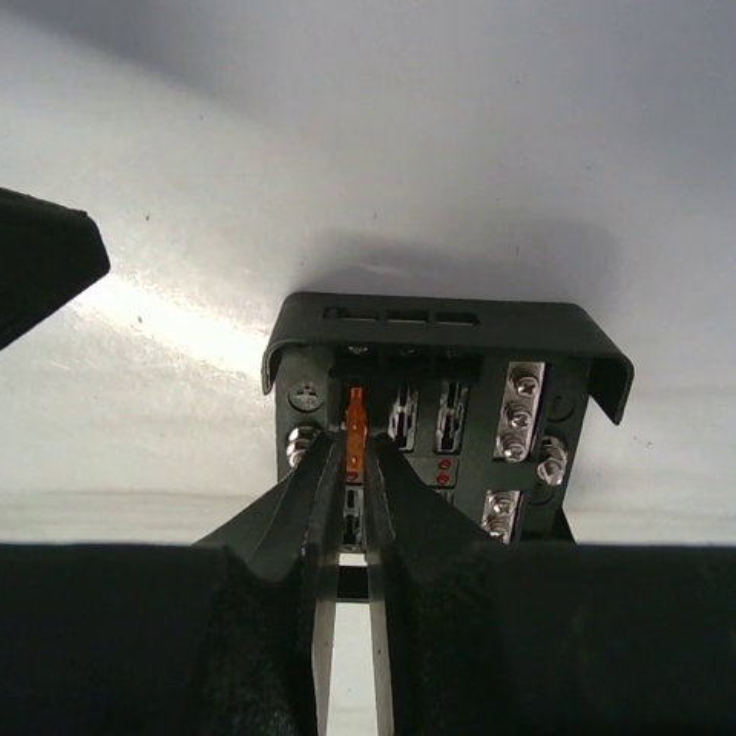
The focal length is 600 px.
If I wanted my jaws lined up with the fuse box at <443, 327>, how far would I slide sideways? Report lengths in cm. right 2.5
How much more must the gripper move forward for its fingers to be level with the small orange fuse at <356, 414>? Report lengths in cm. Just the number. 0.7
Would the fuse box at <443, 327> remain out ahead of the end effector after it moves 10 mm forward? yep
